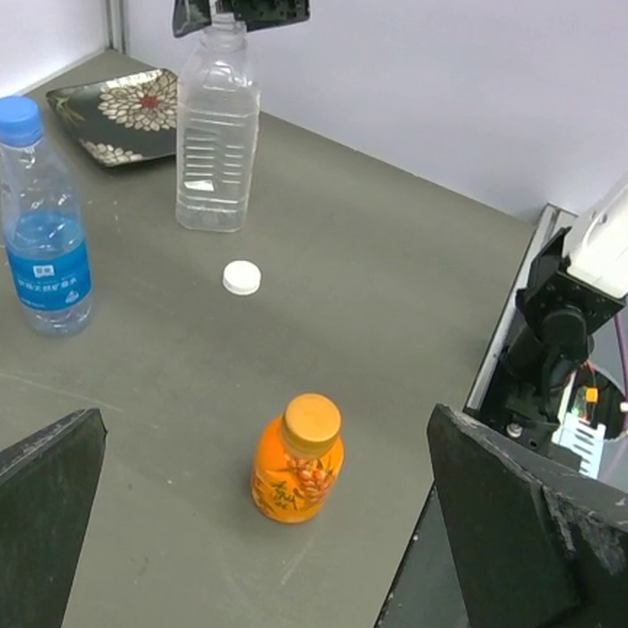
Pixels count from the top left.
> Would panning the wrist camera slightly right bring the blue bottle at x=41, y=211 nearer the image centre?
no
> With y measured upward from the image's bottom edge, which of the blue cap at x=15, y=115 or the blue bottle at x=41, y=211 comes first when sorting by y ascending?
the blue bottle
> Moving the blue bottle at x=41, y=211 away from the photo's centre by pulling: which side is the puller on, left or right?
left
